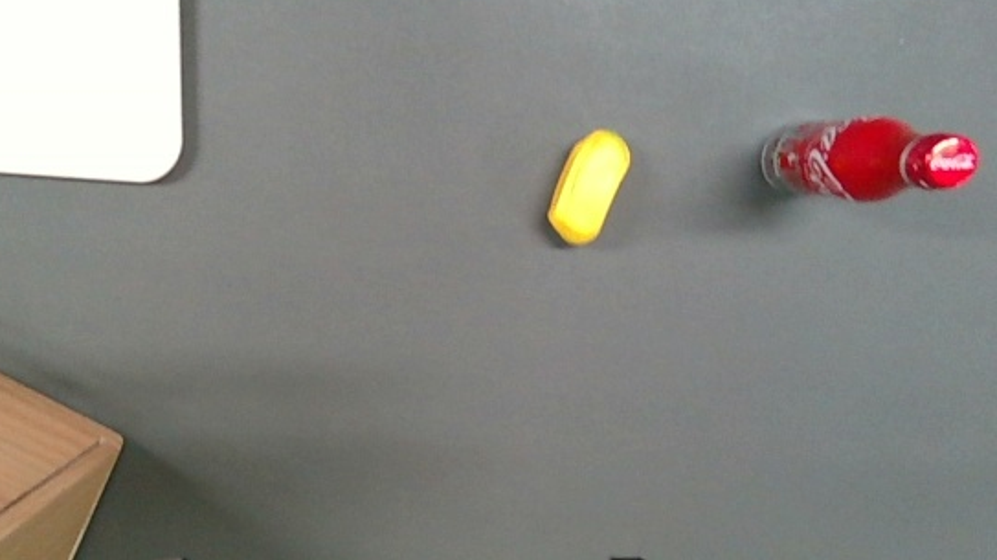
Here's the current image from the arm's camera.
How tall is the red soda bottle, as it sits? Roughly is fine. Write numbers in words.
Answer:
seven inches
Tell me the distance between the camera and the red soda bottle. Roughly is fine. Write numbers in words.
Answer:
sixteen inches
